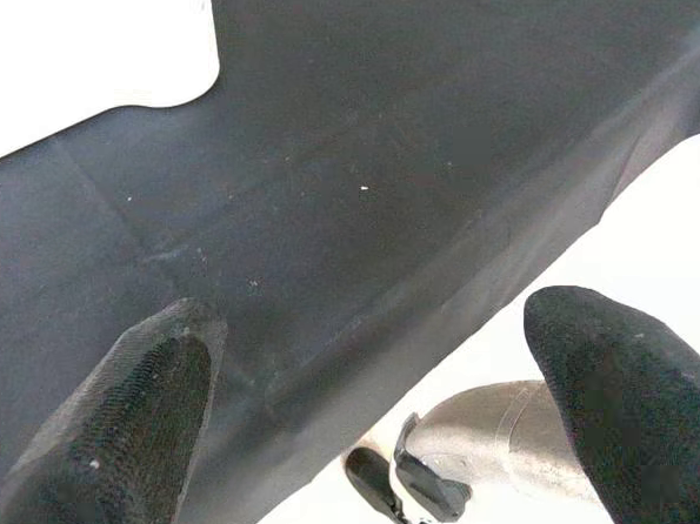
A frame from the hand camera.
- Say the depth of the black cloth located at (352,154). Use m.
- 0.258 metres
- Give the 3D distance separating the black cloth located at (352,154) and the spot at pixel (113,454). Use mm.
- 216 millimetres
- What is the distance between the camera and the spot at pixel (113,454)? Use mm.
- 62 millimetres
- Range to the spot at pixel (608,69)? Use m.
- 0.306 metres
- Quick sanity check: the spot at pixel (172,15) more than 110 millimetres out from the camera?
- yes
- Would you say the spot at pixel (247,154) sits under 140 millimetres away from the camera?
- no
